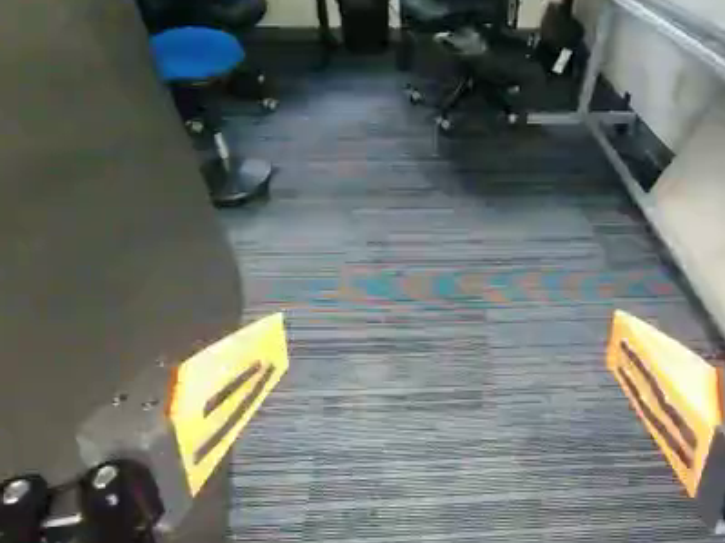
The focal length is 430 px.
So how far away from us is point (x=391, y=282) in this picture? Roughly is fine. 140 cm.
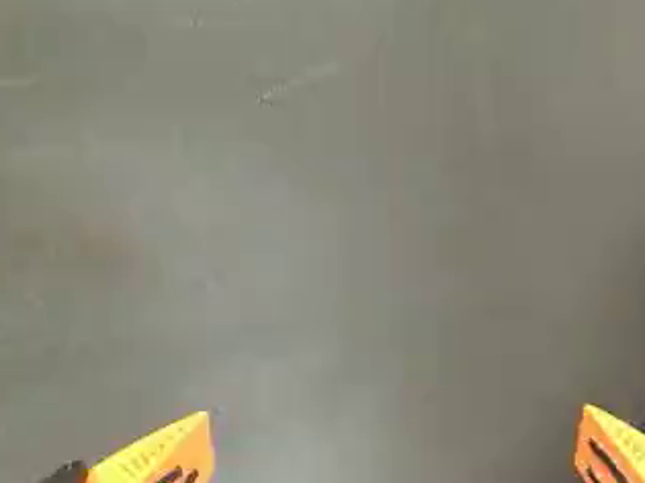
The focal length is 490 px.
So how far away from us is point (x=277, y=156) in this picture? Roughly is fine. 21 cm.
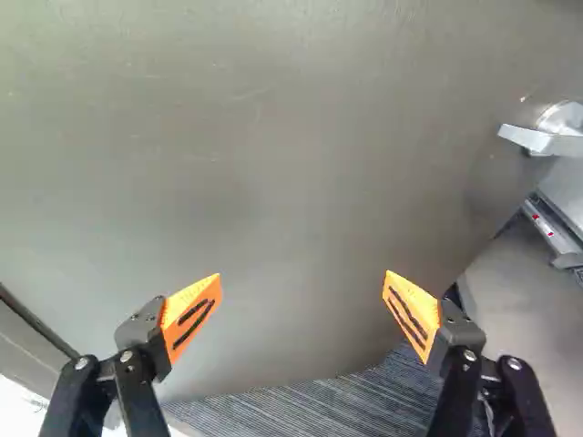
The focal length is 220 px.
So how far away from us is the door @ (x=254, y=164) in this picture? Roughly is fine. 28 cm.
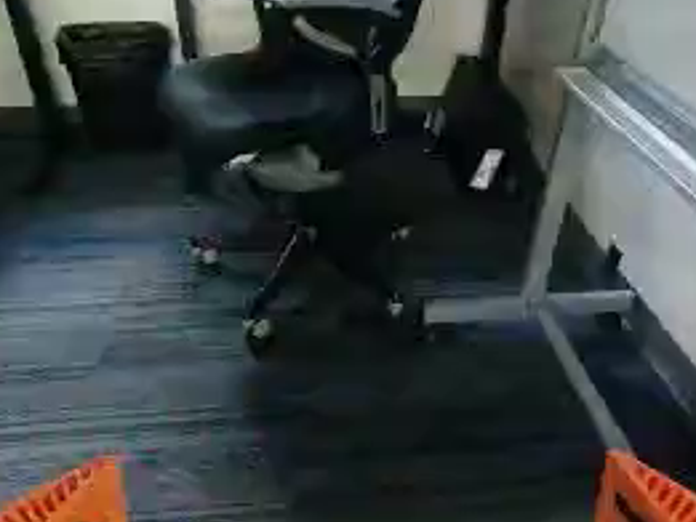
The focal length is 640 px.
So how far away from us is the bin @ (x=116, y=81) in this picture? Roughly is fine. 231 cm.
